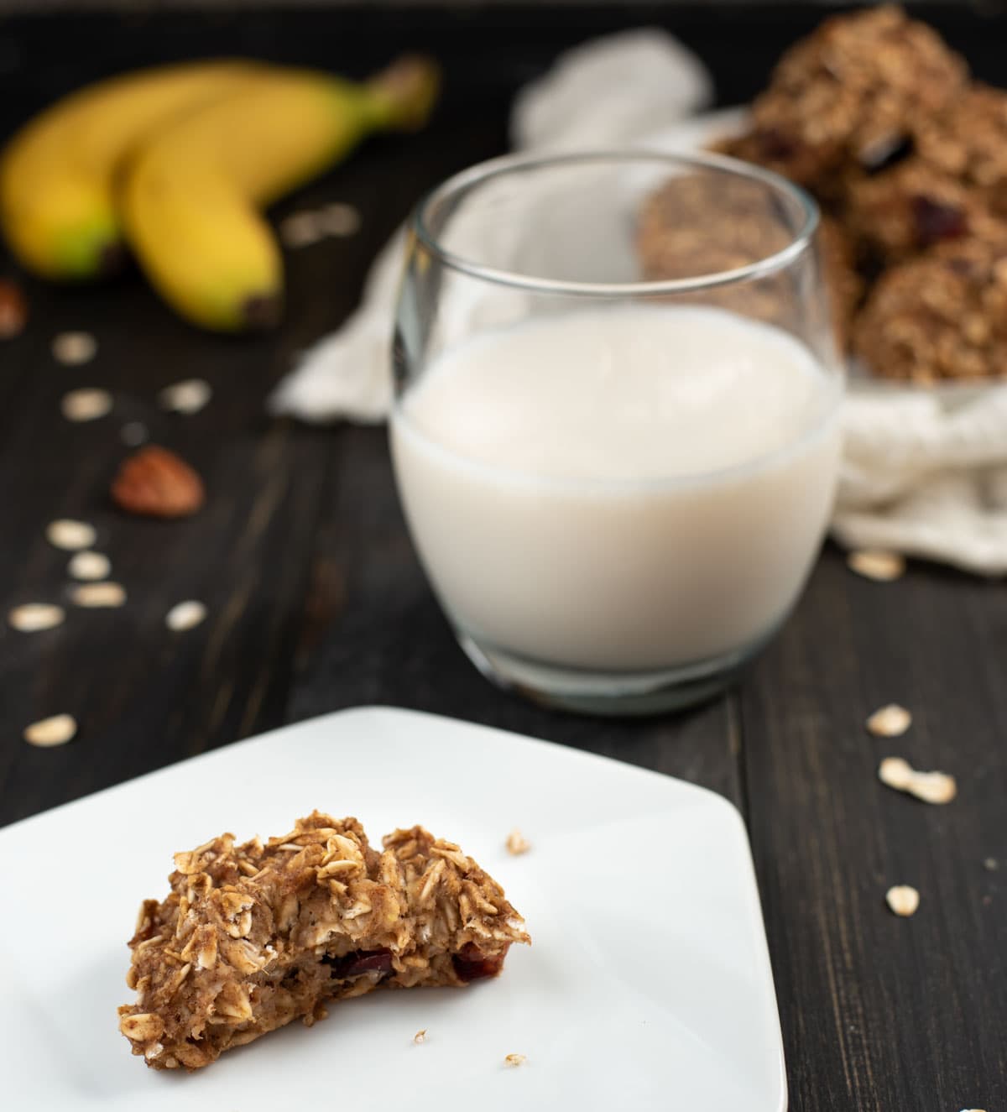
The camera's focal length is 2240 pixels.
| the banana at (246,176) distance to camera (cm) | 65.7 |
| closer to viewer the oatmeal cookie at (302,932) vs the almond on table at (158,485) | oatmeal cookie |
| Euclidean pixel (164,434)–the oatmeal cookie at (302,932) (cm) | 22.9 |
| sensor-to-drinking glass at (617,418) distance (cm) | 40.5 |
| pixel (659,942) camera depth (cm) | 35.3 |
| the glass rim range from camera (cm) | 44.7 |
| distance from camera to pixel (164,434) (cm) | 55.3 |
| Euclidean the banana at (246,176)–the glass rim at (616,157) (cm) | 23.4 |
